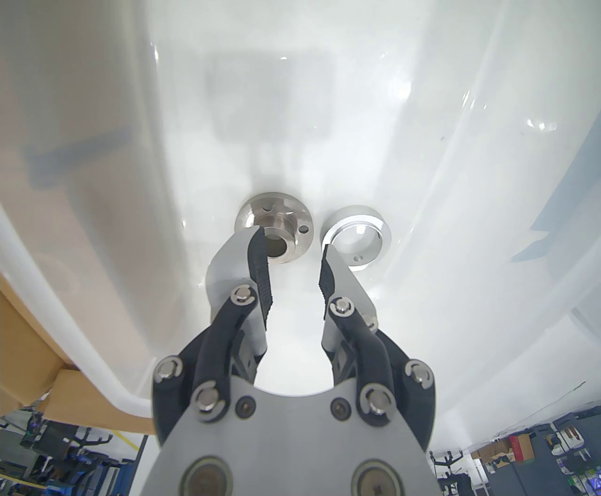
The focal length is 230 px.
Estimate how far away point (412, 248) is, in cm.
17.8
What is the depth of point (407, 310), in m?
0.225
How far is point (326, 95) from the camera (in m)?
0.117
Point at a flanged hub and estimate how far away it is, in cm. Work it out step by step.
Location: (294, 223)
Opposite edges: (248, 200), (307, 249)
Apparent span = √((307 - 248)² + (249 - 200)²) = 77 px
Actual span ≈ 5.3 cm
Distance = focal length × actual span / apparent span = 230 × 5.3 / 77 = 15.8 cm
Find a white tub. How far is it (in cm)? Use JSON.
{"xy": [94, 187], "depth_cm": 9.2}
